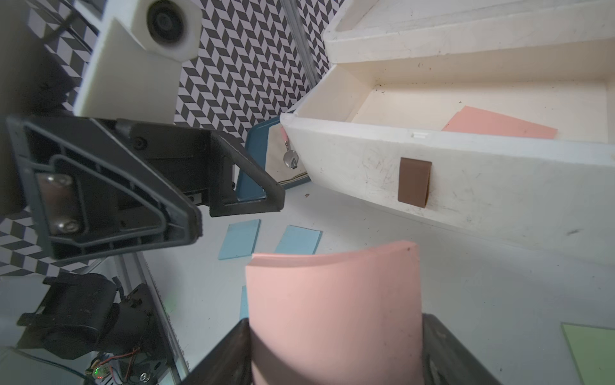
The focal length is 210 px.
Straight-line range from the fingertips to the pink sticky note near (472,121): 20.5 centimetres.
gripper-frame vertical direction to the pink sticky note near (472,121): Up.
